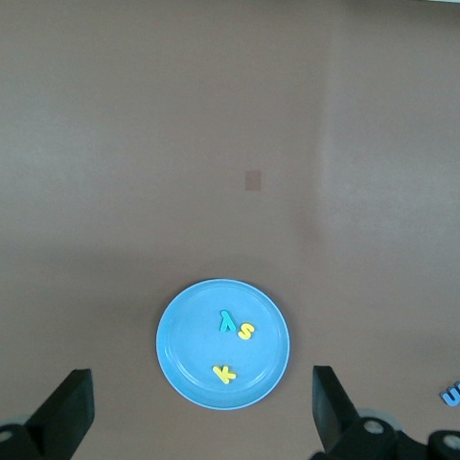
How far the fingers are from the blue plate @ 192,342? ~41.9 cm
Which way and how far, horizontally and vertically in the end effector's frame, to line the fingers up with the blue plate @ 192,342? left by 4.6 cm and down by 13.8 cm
